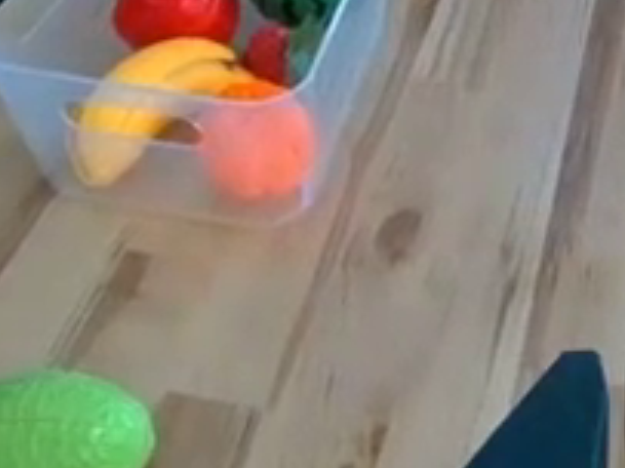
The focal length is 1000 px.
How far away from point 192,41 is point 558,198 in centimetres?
18.6

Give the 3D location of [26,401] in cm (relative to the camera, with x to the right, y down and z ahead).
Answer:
(-9.1, 5.5, 35.6)

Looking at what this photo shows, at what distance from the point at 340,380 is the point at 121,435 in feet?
0.299

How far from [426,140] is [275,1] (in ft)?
0.339

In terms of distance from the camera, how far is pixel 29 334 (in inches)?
17.05

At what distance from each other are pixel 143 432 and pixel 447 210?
18.1 centimetres

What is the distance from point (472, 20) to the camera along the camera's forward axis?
0.572 m

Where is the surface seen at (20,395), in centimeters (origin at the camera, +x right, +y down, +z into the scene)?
(-9.4, 5.3, 35.7)

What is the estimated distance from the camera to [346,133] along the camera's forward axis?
510 millimetres

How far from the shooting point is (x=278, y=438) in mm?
393

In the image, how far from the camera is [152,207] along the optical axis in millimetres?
473

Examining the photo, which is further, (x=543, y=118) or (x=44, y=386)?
(x=543, y=118)

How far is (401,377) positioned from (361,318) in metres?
0.031

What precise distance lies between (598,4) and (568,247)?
193mm

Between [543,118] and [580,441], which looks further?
[543,118]

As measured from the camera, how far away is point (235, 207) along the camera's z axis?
0.461 metres

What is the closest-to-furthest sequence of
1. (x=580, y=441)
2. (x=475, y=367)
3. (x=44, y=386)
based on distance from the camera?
(x=580, y=441) → (x=44, y=386) → (x=475, y=367)

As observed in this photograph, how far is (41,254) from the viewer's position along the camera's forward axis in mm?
462

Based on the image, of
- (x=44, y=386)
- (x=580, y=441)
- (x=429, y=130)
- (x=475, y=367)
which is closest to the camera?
(x=580, y=441)

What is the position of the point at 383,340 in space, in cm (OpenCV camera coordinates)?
(3.2, 4.5, 42.9)

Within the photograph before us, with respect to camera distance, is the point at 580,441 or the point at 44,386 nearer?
the point at 580,441

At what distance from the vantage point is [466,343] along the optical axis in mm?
428

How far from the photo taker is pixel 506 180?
0.487m
